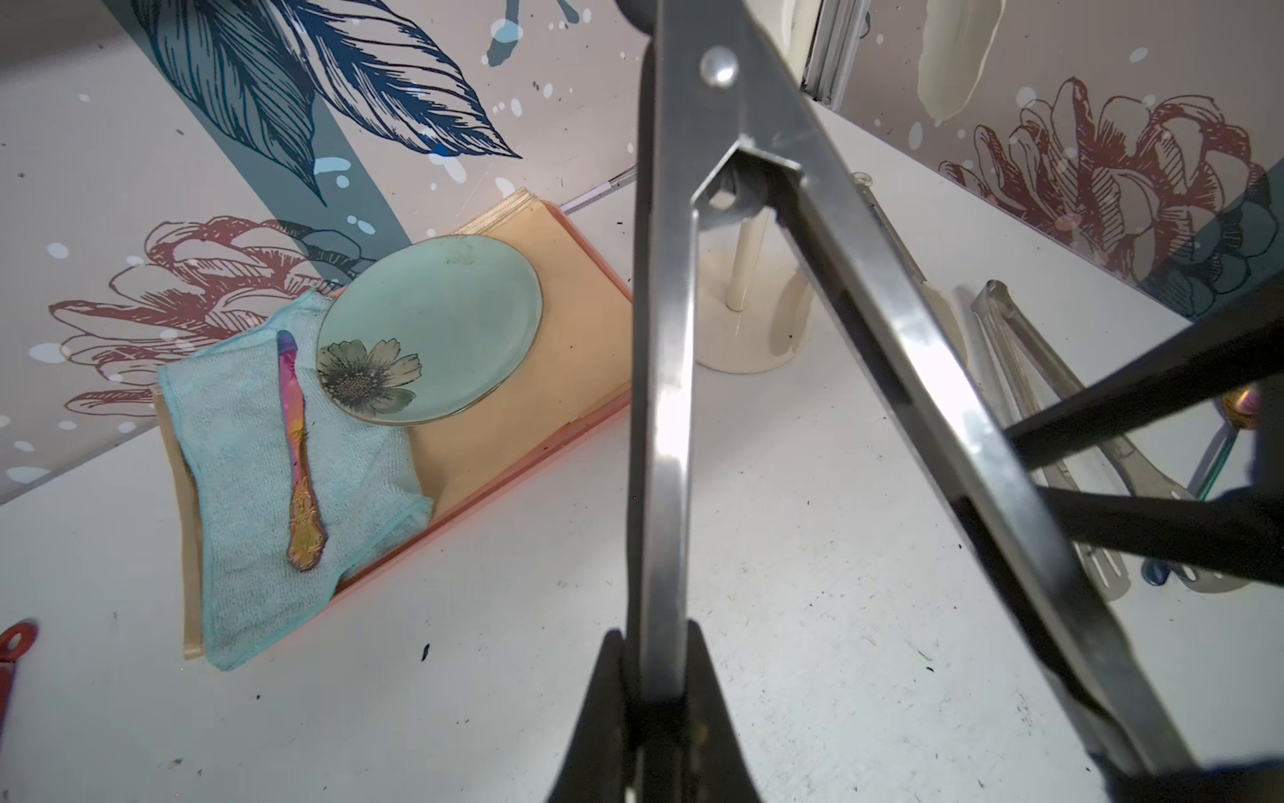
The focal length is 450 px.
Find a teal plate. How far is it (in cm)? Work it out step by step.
Location: (430, 330)
Edges: (319, 373), (539, 288)
Size in the image = √((539 - 319)² + (373 - 288)²) = 236 px
True size ≈ 19.5 cm
Depth = focal length · true size / size in the image = 450 · 19.5 / 236 = 37.2 cm
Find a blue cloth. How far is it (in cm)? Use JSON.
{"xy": [261, 597], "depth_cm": 29.5}
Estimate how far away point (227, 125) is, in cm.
34.3
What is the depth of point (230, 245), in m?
0.386
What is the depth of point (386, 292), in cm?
42.6
